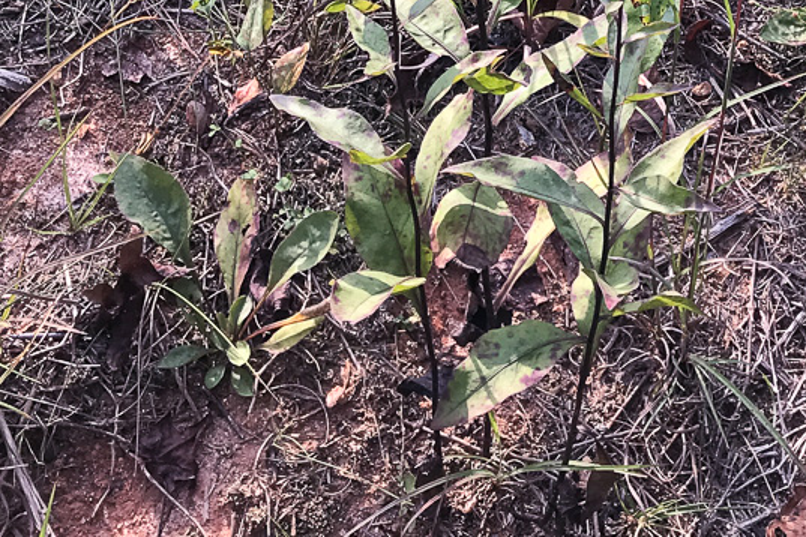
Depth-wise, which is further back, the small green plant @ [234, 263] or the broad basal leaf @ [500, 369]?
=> the small green plant
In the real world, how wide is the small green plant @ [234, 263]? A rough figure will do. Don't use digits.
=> one hundred sixty millimetres
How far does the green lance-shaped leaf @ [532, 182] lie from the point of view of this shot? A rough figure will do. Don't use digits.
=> six hundred seventy-five millimetres
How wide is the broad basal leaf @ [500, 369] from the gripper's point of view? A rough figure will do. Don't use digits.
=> thirty-nine millimetres
